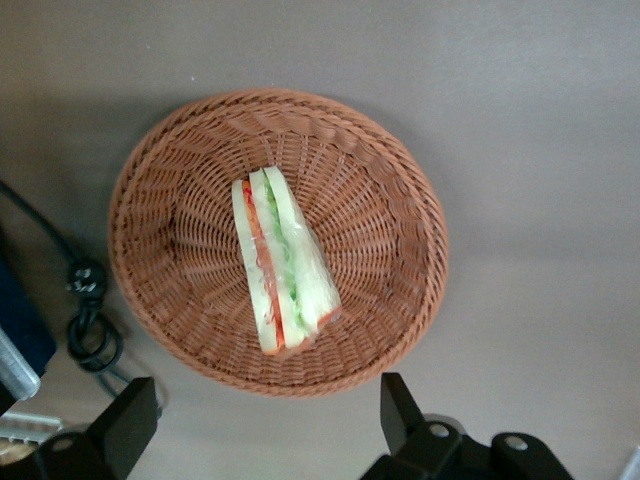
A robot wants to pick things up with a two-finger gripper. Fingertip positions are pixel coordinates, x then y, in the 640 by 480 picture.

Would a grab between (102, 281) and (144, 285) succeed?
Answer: No

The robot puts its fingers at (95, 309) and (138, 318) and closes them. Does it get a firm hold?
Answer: No

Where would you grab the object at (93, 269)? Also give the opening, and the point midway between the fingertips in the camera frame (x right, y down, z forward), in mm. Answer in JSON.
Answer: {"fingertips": [[59, 306], [122, 315]], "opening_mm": 70, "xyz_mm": [-256, 73, 425]}

